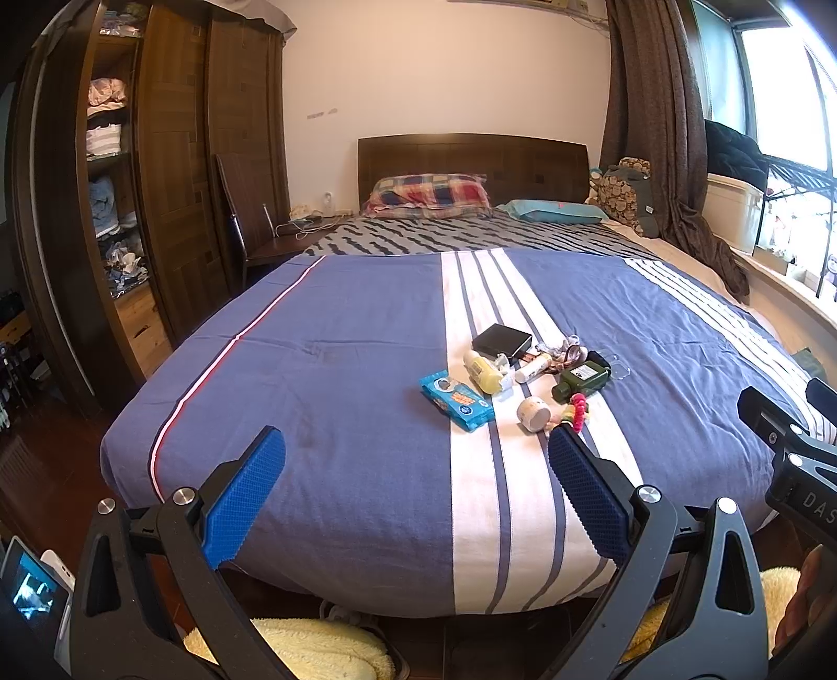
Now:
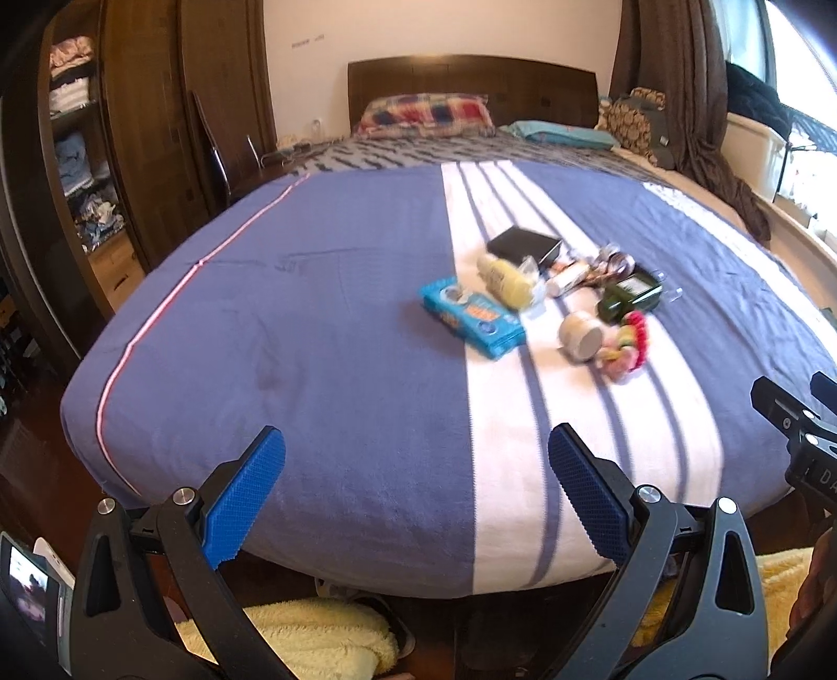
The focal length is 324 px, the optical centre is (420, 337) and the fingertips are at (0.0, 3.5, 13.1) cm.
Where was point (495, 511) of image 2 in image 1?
[465, 529]
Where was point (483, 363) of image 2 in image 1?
[462, 434]
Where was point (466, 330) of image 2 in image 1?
[451, 411]
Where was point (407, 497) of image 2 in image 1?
[407, 518]
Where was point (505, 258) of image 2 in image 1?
[485, 353]
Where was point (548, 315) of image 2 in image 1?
[514, 398]
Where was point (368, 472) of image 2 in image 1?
[382, 502]
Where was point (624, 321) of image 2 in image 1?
[570, 401]
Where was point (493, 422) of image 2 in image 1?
[465, 473]
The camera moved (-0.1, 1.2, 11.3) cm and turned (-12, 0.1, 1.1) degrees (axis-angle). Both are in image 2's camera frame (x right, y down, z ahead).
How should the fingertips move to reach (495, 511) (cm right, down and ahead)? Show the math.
In image 1: (465, 529)
Lens distortion: too large to triangulate
Estimated depth ≈ 16.7 cm
Right of the camera ≈ 4.4 cm
Down from the camera ≈ 10.2 cm
Offset = (right, down, depth) − fingertips = (4.4, 10.2, 16.7) − (0.0, 3.5, 13.1) = (4.4, 6.7, 3.6) cm
Would closing now pinch that exact spot? no
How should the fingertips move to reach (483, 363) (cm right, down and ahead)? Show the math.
In image 1: (462, 434)
Lens distortion: too large to triangulate
Estimated depth ≈ 24.2 cm
Right of the camera = (x − centre x) × depth ÷ focal length = (483 − 420) × 24.2 ÷ 324 = 4.7 cm
Down from the camera = (y − centre y) × depth ÷ focal length = (363 − 337) × 24.2 ÷ 324 = 1.9 cm
Offset = (right, down, depth) − fingertips = (4.7, 1.9, 24.2) − (0.0, 3.5, 13.1) = (4.7, -1.6, 11.1) cm
Would closing now pinch that exact spot? no
